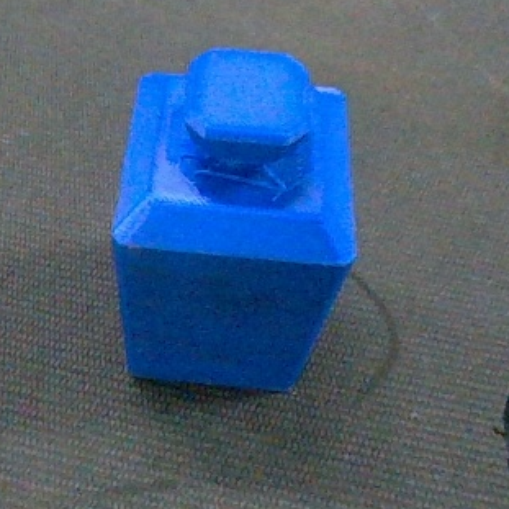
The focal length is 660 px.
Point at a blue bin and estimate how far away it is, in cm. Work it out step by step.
Pixel: (234, 229)
Opposite edges: (116, 207), (354, 229)
Span in the image = √((354 − 116)² + (229 − 207)²) = 239 px
Physical span ≈ 4.6 cm
Depth = focal length × physical span ÷ span in the image = 660 × 4.6 ÷ 239 = 12.7 cm
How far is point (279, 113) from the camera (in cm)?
11.9
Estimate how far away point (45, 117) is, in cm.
23.8
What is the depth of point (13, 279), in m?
0.200
